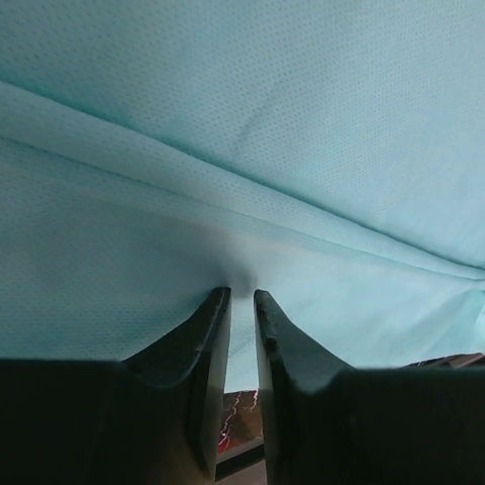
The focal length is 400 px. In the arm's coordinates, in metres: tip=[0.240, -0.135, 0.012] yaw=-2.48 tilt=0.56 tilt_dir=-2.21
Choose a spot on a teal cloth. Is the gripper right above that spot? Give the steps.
Teal cloth: at (351, 159)
Spot straight below the gripper: (237, 294)
Offset right in the image ≈ 0.050 m
Offset up in the image ≈ 0.043 m
Image right, in the arm's axes = (cos(yaw), sin(yaw)) = (cos(-2.48), sin(-2.48)) = (-0.789, -0.614)
Image up, in the arm's axes = (-sin(yaw), cos(yaw)) = (0.614, -0.789)
Move = offset right * image right + offset up * image up = 0.050 * (-0.789, -0.614) + 0.043 * (0.614, -0.789) = (-0.013, -0.065) m
New position = tip + move = (0.240, -0.135) + (-0.013, -0.065) = (0.227, -0.200) m
Length of the move = sqrt((-0.013)^2 + (-0.065)^2) = 0.066 m
Lined up (within 0.02 m)? 0.066 >= 0.02, so no
